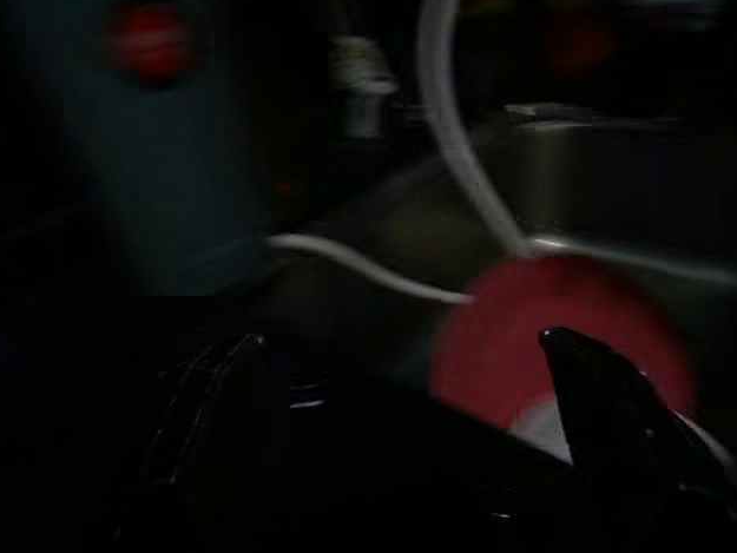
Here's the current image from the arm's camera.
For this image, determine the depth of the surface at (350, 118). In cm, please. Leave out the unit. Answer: 51.1
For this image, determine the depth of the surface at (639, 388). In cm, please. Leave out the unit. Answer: 8.0
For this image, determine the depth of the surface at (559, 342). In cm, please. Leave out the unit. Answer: 10.3
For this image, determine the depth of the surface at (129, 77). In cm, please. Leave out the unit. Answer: 25.2
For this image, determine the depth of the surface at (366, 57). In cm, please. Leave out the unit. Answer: 48.2
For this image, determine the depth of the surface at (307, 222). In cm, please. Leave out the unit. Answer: 40.8
